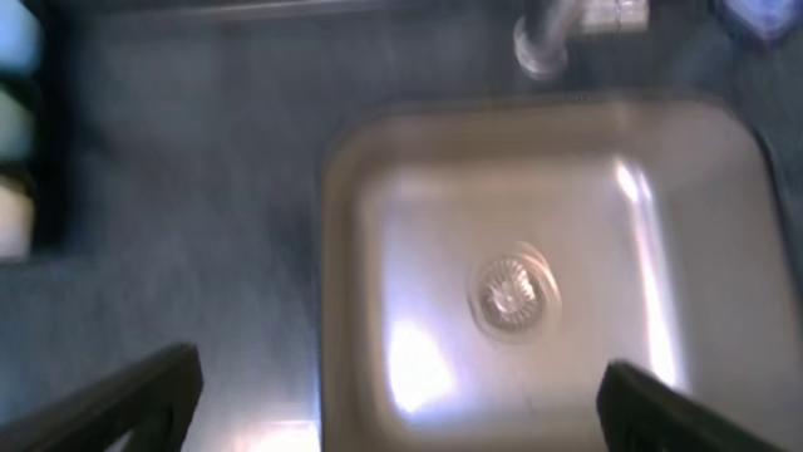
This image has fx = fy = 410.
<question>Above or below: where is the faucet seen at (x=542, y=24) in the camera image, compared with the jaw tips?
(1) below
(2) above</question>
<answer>(2)</answer>
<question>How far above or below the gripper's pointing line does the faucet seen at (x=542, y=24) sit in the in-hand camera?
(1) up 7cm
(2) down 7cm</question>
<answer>(1)</answer>
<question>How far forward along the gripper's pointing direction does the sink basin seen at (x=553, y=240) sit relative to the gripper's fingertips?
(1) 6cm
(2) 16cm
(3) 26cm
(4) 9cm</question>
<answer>(3)</answer>
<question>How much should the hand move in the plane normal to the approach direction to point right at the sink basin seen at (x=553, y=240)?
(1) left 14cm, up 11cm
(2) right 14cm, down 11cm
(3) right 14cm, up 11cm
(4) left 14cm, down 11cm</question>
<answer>(2)</answer>
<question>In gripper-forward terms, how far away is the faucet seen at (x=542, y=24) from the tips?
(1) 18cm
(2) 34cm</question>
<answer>(2)</answer>
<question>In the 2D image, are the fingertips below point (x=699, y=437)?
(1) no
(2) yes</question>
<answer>(1)</answer>
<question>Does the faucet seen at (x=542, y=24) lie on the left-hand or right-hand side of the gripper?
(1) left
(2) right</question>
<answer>(2)</answer>
